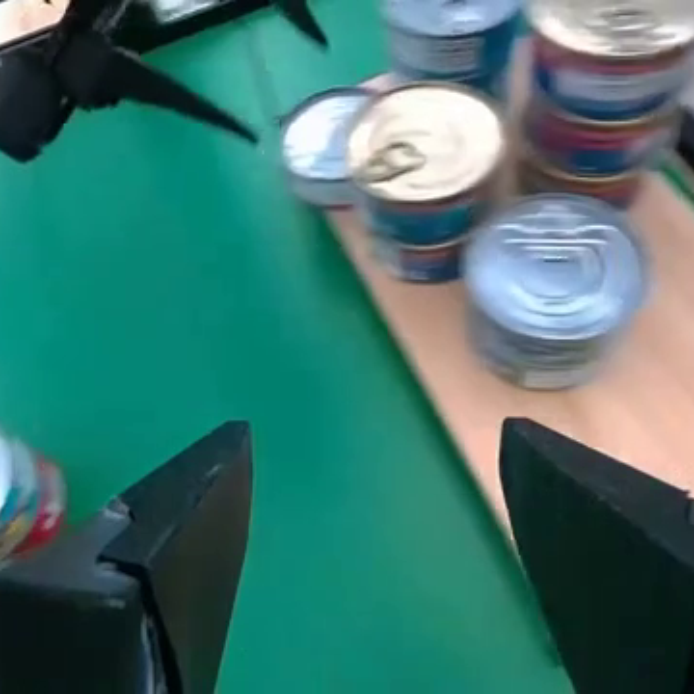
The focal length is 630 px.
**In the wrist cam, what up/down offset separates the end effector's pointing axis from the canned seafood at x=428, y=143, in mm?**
up 39

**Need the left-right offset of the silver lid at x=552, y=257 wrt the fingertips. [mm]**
right 111

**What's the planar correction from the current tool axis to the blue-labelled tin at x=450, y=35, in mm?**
right 69 / up 97

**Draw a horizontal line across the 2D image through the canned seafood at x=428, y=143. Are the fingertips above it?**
no

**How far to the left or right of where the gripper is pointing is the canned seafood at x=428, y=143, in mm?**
right 54

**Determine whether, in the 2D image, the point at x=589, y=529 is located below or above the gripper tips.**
below

